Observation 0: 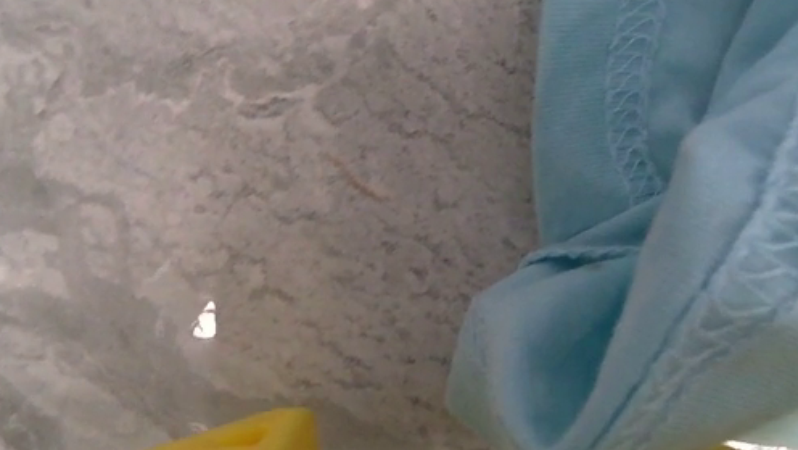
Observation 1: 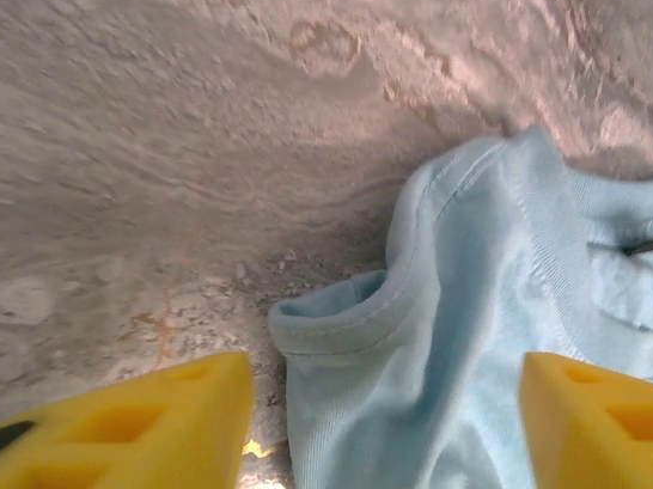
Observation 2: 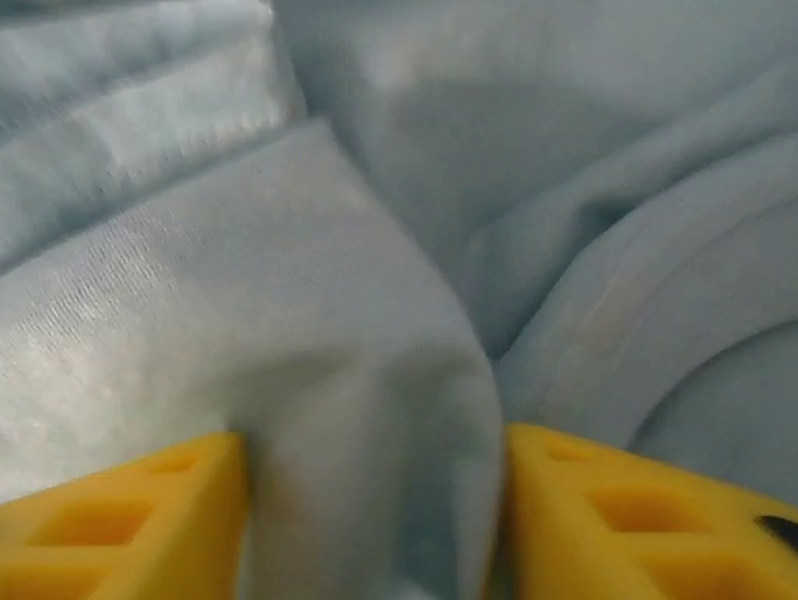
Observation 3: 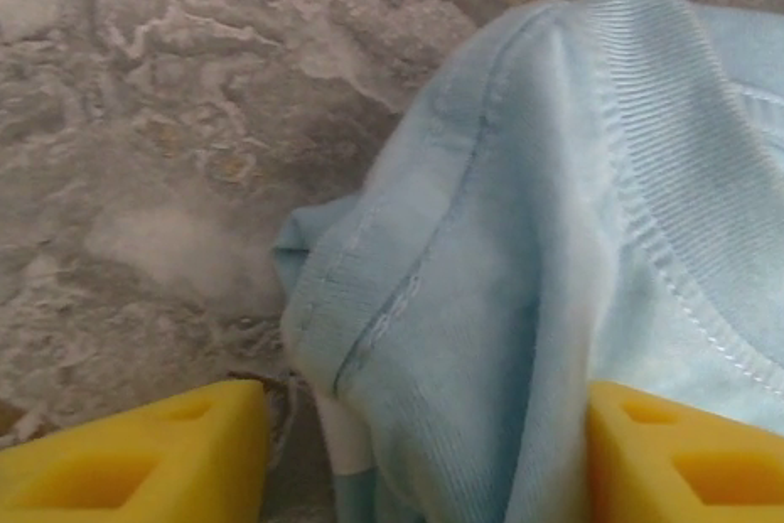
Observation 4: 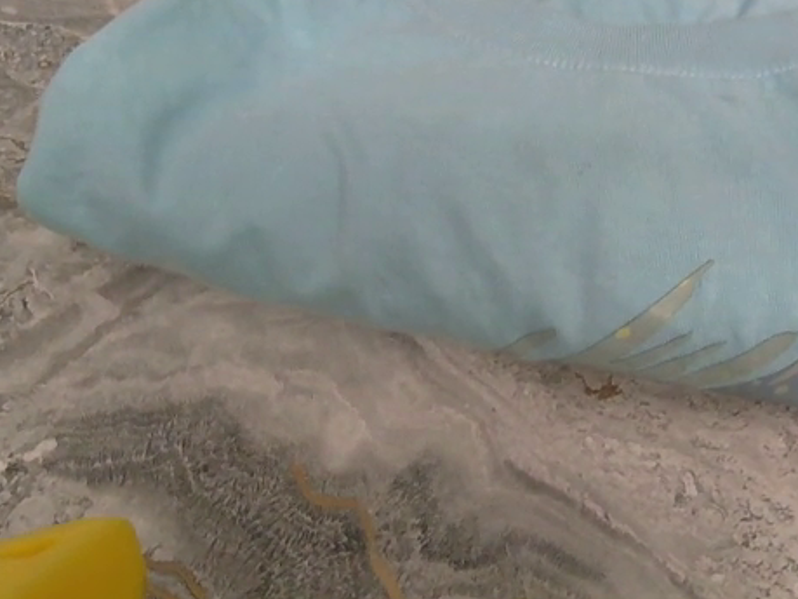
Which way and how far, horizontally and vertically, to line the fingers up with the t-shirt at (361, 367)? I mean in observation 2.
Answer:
0.0 in to the left and 0.7 in up
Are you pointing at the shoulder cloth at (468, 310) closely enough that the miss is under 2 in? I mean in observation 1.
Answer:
Yes
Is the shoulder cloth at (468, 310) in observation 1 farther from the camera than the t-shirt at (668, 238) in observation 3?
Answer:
Yes
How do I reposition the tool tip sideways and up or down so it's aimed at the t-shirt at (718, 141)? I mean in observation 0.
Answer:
1.0 in to the right and 2.1 in up
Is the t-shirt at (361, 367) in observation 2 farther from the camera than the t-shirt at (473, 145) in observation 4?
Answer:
No
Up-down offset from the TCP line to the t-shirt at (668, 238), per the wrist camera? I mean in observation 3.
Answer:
0.9 in up
